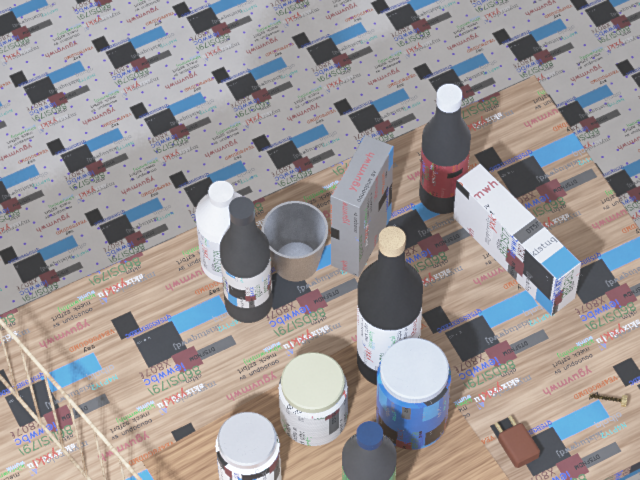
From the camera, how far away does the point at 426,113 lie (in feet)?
13.255

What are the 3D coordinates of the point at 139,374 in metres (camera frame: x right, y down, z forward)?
(-0.221, 0.165, 2.843)

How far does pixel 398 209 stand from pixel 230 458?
0.472 m

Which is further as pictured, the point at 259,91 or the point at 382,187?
the point at 259,91

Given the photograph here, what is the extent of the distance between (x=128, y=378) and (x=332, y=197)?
1.117 feet

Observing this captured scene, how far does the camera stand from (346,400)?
274.9 cm

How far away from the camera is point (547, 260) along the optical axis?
2811 millimetres

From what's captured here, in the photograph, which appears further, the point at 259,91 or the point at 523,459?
the point at 259,91

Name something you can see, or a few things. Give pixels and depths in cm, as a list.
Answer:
- box (361, 205): 276.4 cm
- plug (518, 444): 276.9 cm

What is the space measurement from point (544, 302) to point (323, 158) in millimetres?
1179

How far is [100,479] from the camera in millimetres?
2774

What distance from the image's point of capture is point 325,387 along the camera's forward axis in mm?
2716

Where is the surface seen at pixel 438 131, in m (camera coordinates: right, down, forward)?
(0.144, -0.131, 2.811)

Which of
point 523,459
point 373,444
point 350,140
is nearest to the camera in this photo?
point 373,444

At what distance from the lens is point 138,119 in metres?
4.039

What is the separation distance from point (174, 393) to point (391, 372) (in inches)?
11.83

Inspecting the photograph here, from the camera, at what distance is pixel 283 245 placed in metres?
2.925

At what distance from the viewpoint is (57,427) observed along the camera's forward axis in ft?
8.958
